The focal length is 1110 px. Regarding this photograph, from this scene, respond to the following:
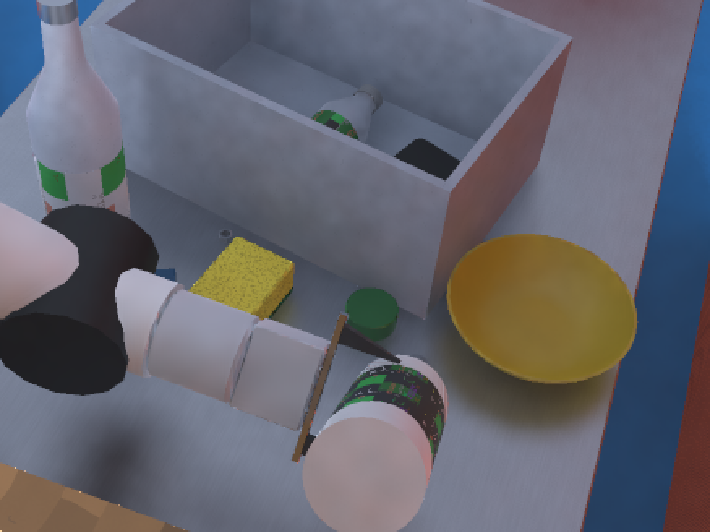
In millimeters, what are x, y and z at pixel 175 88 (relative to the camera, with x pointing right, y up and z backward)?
(-165, 164, -1020)

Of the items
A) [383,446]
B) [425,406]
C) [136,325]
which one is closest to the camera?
[383,446]

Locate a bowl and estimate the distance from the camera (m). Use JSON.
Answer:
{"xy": [542, 308], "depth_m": 1.059}

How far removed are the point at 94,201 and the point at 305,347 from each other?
0.880 ft

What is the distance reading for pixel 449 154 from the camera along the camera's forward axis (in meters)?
1.18

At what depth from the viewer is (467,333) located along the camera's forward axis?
3.313 ft

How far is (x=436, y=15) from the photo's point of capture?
1.13m

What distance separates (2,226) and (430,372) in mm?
325

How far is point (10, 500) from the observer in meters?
0.33

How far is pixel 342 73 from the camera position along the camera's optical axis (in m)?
1.25

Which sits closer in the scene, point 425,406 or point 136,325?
point 425,406

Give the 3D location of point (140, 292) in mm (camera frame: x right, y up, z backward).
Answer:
(-157, -20, -810)

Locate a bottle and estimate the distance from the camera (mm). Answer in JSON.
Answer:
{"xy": [73, 117], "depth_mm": 891}

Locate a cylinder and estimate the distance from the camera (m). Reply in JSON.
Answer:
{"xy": [372, 312], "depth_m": 1.019}

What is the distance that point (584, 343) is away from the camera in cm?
103.4

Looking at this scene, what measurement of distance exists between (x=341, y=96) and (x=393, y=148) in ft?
0.33

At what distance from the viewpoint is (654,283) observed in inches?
85.56

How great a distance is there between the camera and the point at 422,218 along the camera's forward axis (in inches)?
37.62

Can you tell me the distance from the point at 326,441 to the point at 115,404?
343 mm
